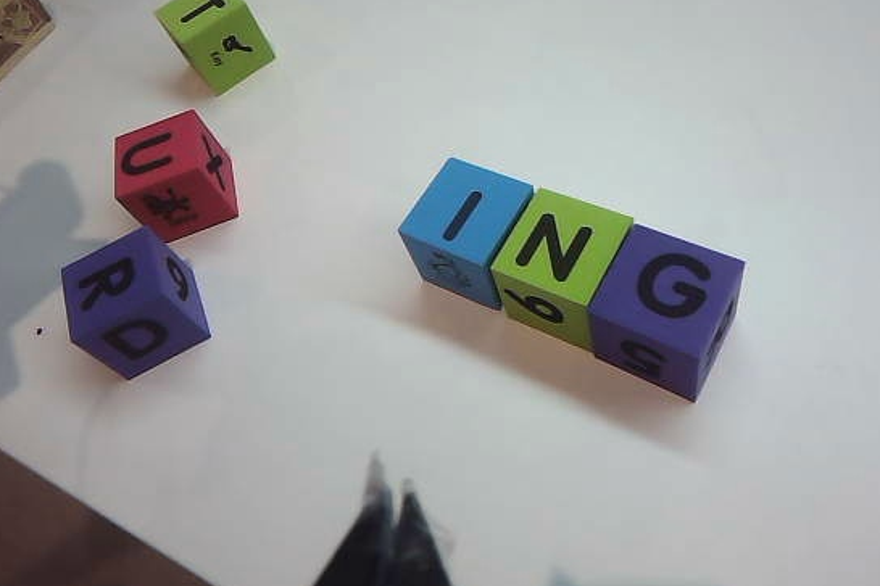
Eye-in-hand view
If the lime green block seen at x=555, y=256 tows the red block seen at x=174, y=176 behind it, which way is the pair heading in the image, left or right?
right
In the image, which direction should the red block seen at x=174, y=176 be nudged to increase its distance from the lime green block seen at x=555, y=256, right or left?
left
